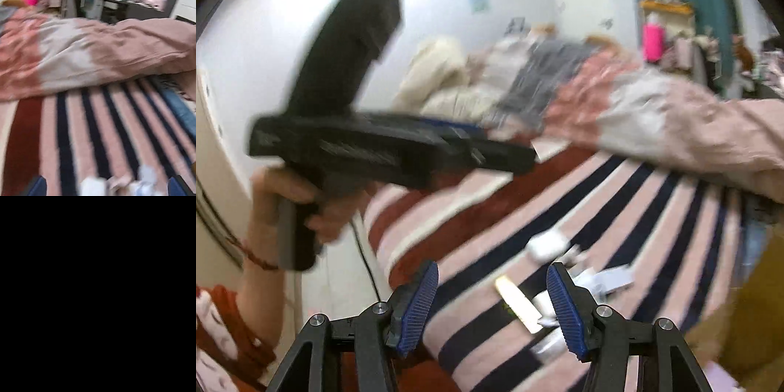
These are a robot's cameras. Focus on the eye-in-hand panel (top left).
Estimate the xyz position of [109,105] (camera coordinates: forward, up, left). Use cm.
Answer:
(48.0, -2.0, -3.2)

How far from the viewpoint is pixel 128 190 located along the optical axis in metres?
0.248

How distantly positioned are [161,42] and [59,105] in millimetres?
392

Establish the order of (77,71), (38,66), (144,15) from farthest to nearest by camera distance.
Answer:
1. (144,15)
2. (77,71)
3. (38,66)

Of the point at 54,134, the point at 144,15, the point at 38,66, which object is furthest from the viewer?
the point at 144,15

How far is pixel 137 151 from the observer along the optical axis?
1.138ft

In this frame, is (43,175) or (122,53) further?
(122,53)

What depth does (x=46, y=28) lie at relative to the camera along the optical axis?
19.75 inches

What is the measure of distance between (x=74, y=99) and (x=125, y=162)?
0.237m

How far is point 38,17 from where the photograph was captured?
0.594 metres

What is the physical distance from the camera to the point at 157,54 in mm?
526

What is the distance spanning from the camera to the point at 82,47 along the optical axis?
0.504 m

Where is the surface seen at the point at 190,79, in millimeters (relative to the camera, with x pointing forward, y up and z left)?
(616, 88, -369)

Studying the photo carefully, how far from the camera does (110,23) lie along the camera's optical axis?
207.4 centimetres

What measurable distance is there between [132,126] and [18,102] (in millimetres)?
311

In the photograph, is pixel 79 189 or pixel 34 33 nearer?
pixel 79 189

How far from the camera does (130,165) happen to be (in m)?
0.314

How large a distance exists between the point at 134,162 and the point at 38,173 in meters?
0.190

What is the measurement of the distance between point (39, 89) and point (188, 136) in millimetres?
429

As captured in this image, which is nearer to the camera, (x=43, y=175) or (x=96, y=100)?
(x=43, y=175)

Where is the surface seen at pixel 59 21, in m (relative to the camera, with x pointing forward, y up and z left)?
(0.578, 0.286, 0.140)

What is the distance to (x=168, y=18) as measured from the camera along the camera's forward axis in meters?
0.587

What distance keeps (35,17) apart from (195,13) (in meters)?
1.136
